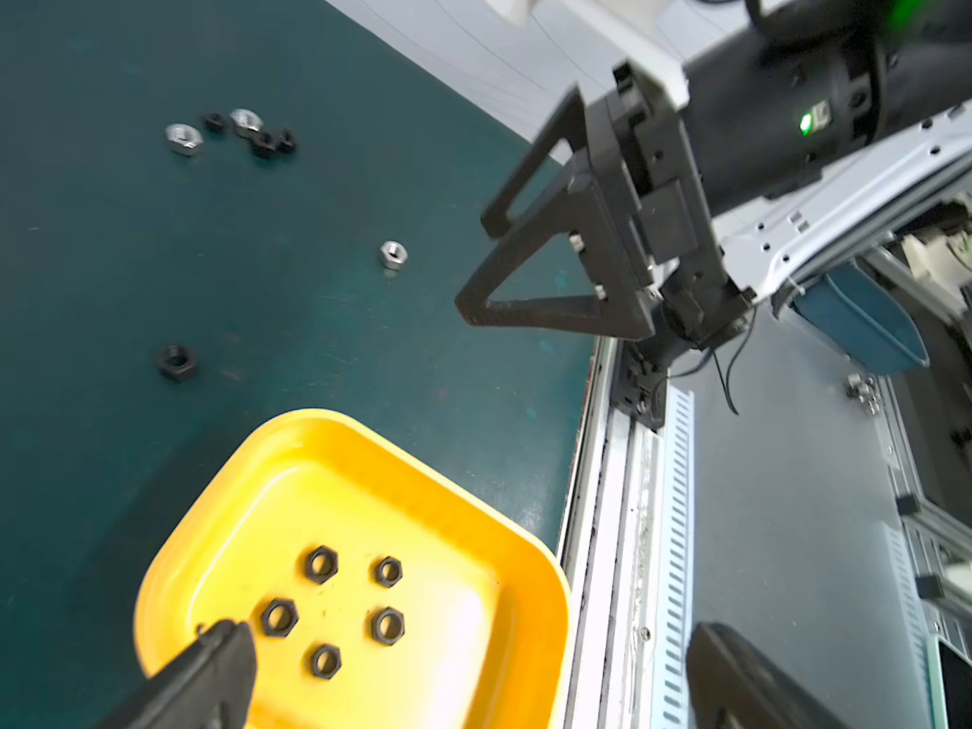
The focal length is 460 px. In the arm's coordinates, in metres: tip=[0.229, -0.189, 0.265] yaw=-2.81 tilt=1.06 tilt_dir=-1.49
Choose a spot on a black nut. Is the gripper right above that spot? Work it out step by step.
Black nut: at (320, 563)
Spot straight below the gripper: (311, 672)
Gap right in the picture ≈ -0.004 m
Gap up in the picture ≈ 0.062 m
Picture right, in the arm's axes = (cos(yaw), sin(yaw)) = (cos(-2.81), sin(-2.81)) = (-0.946, -0.326)
Picture up, in the arm's axes = (-sin(yaw), cos(yaw)) = (0.326, -0.946)
Move = gap right · picture right + gap up · picture up = -0.004 · (-0.946, -0.326) + 0.062 · (0.326, -0.946) = (0.024, -0.057) m
New position = tip + move = (0.229, -0.189) + (0.024, -0.057) = (0.253, -0.246) m
Distance to move = √(0.024² + (-0.057)²) = 0.062 m
Lined up (within 0.02 m)? 0.062 ≥ 0.02, so no
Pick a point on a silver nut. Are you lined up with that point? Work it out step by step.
Silver nut: at (393, 253)
Spot straight below the gripper: (311, 672)
Gap right in the picture ≈ 0.021 m
Gap up in the picture ≈ 0.345 m
Picture right, in the arm's axes = (cos(yaw), sin(yaw)) = (cos(-2.81), sin(-2.81)) = (-0.946, -0.326)
Picture up, in the arm's axes = (-sin(yaw), cos(yaw)) = (0.326, -0.946)
Move = gap right · picture right + gap up · picture up = 0.021 · (-0.946, -0.326) + 0.345 · (0.326, -0.946) = (0.093, -0.333) m
New position = tip + move = (0.229, -0.189) + (0.093, -0.333) = (0.322, -0.522) m
Distance to move = √(0.093² + (-0.333)²) = 0.346 m
Lined up (within 0.02 m)? 0.346 ≥ 0.02, so no
